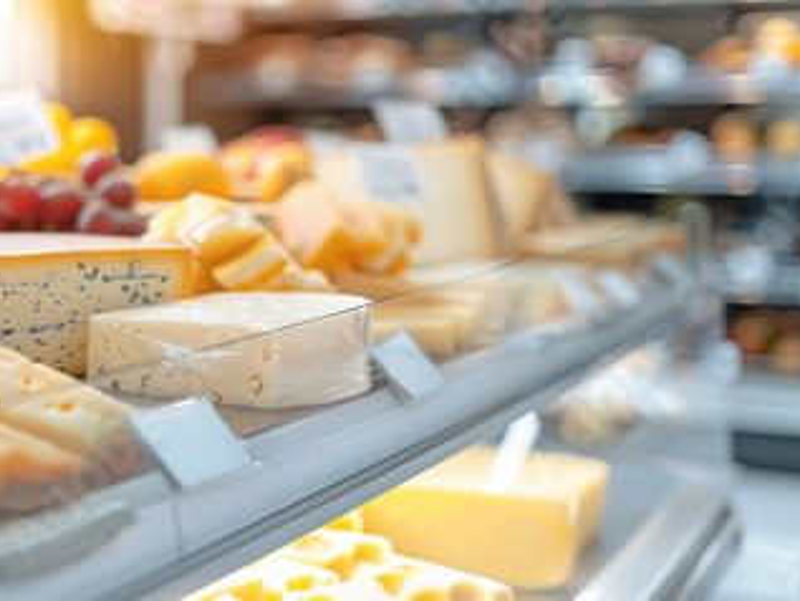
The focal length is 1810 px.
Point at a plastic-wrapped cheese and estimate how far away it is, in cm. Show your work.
Position in the image: (238, 349)
Edge pixels: (89, 352), (367, 347)
Size in pixels = sqrt((367 - 89)^2 + (352 - 347)^2) = 278 px
Real size: about 13.8 cm
Depth = focal length * real size / size in pixels = 1810 * 13.8 / 278 = 89.8 cm
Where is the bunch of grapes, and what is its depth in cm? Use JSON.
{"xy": [29, 203], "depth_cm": 115.7}
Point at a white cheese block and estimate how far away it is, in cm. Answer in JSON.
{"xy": [8, 286], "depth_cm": 93.9}
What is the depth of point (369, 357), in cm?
95.4
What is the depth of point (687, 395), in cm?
153.6
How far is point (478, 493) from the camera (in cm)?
115.2
